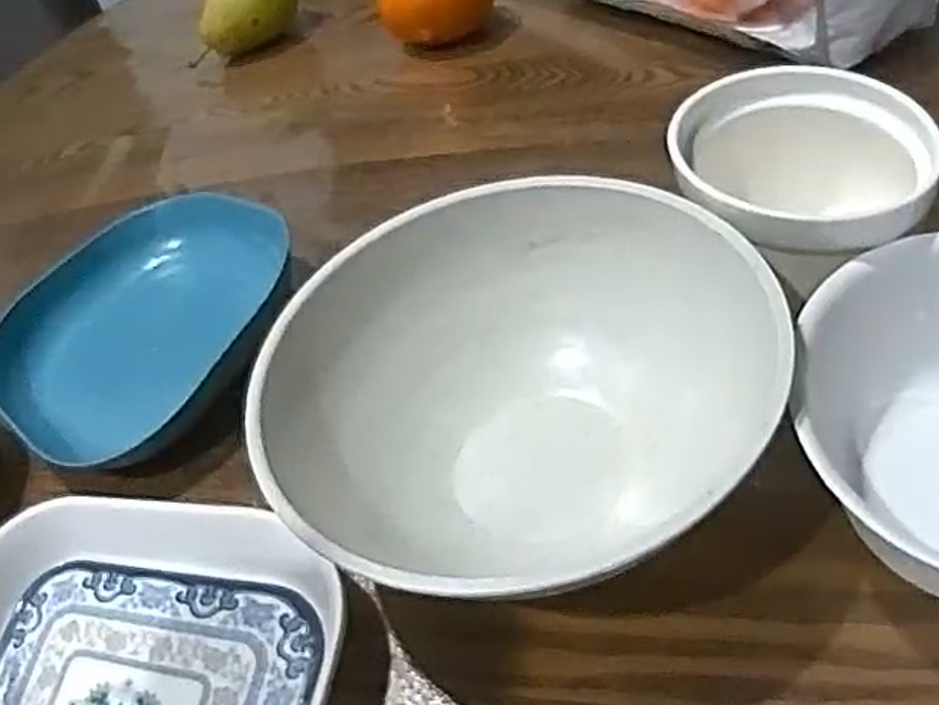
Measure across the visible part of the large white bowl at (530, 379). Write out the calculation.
Physical size ≈ 14.2 cm
Opposite edges: (254, 471), (785, 305)
Size in the image = sqrt((785 - 254)^2 + (471 - 305)^2) = 556 px
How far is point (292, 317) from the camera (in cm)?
26.3
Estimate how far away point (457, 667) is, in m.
0.252
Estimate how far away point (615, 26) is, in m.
0.451
